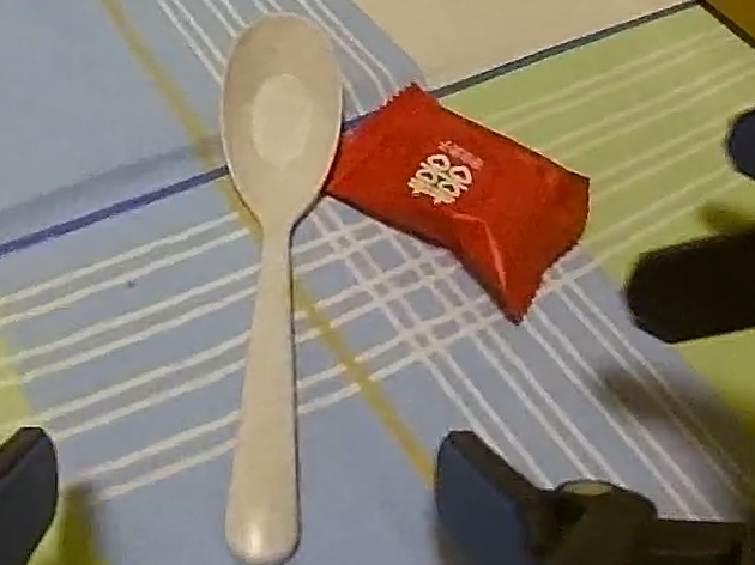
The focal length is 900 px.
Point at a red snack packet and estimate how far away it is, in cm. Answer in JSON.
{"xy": [428, 172], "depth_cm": 21.5}
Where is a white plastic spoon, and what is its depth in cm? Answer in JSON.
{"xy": [281, 107], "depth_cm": 23.6}
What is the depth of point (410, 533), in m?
0.168
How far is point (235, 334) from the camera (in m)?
0.198
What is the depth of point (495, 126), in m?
0.247
